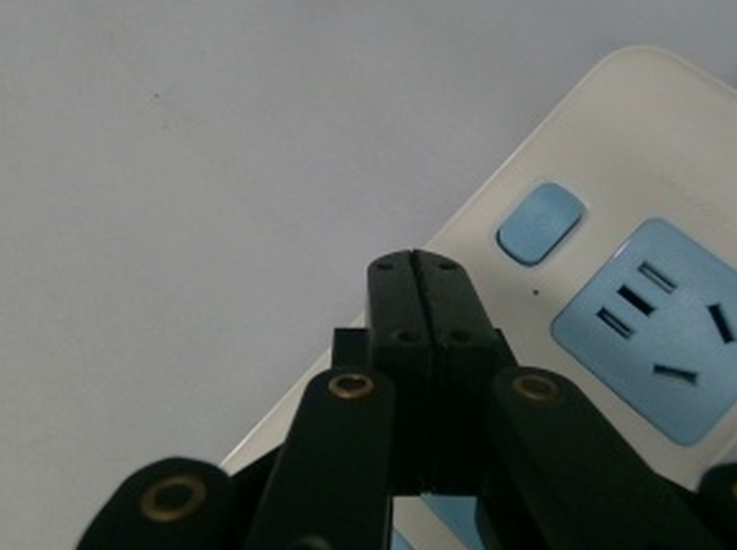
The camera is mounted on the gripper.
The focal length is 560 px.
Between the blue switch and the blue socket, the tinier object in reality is the blue switch.
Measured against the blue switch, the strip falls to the right in the image.
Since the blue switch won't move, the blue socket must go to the left in the image to meet it.
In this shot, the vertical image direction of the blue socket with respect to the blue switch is down.
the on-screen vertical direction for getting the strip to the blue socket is down
